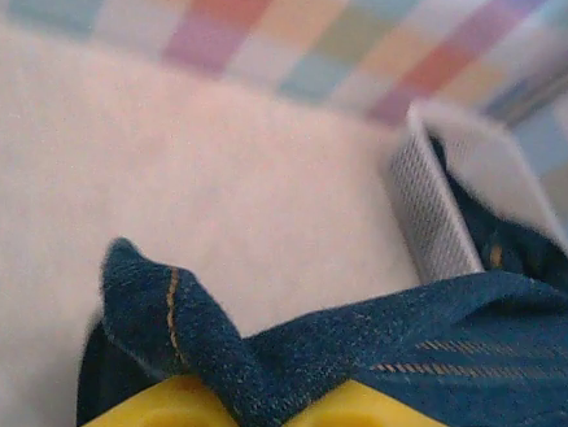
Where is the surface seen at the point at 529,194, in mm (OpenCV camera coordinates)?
(383, -31, 813)

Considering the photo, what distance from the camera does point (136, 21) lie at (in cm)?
56.0

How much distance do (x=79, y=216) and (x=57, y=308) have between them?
0.294 ft

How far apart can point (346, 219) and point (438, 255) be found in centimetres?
12.3

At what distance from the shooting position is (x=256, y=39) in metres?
0.629

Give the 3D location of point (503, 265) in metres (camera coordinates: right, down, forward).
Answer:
(0.297, 0.070, 0.705)

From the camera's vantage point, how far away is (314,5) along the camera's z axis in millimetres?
602

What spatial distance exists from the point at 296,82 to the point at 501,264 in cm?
37.4

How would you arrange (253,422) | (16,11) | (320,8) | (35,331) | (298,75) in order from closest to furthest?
(253,422)
(35,331)
(16,11)
(320,8)
(298,75)

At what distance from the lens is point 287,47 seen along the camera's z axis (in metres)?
0.653

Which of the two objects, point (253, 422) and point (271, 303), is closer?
point (253, 422)

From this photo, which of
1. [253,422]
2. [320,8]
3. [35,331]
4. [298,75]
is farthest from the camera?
[298,75]

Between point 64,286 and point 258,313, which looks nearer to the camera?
point 64,286

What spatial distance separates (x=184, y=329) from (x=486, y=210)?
70.4 centimetres

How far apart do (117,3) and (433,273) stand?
50.1 centimetres

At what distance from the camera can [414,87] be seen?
0.792 m

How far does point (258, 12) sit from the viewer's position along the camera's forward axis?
1.942 feet

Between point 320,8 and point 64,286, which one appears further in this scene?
point 320,8

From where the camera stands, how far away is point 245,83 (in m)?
0.689

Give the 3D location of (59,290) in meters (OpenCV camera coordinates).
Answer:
(-0.188, 0.064, 0.417)

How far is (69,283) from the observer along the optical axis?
0.424m

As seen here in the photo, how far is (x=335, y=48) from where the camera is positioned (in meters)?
0.677

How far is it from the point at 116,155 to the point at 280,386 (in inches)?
18.68
